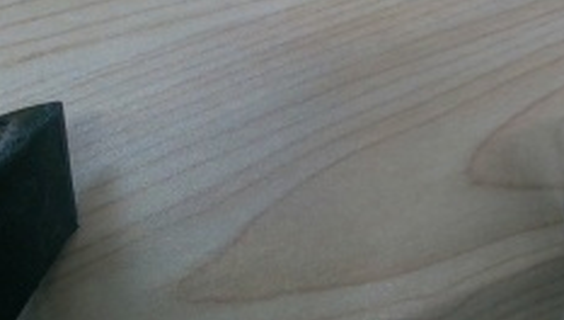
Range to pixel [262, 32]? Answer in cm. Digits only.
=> 11.4
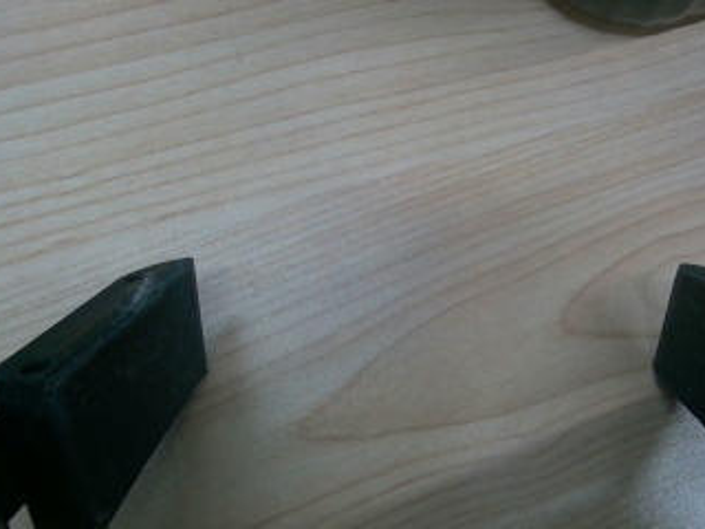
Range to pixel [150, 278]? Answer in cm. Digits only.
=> 8.0
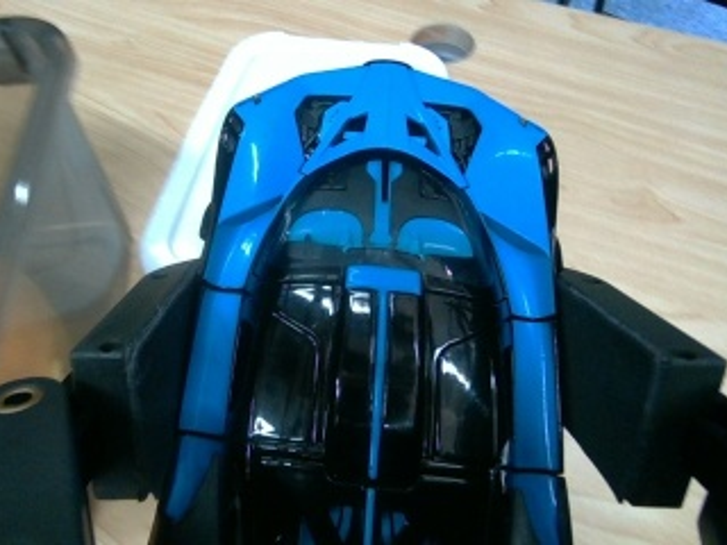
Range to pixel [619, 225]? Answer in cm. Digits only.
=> 31.3
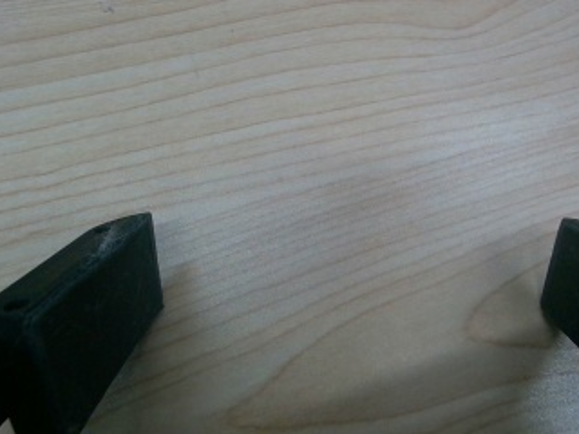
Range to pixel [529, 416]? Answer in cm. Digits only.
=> 8.4
